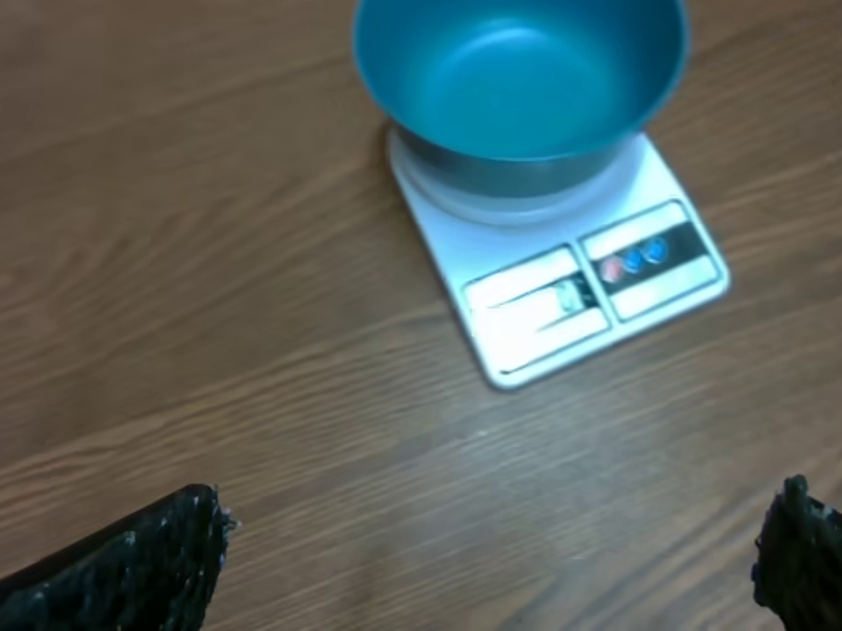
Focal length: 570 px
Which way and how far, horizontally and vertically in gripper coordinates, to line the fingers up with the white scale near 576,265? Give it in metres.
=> 0.043 right and 0.045 down
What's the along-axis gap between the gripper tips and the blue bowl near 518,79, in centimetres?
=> 30.3
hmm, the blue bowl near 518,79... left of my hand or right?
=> right
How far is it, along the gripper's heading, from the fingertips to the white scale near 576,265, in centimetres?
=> 23.5
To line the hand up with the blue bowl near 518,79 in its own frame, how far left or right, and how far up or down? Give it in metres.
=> 0.010 right and 0.049 up
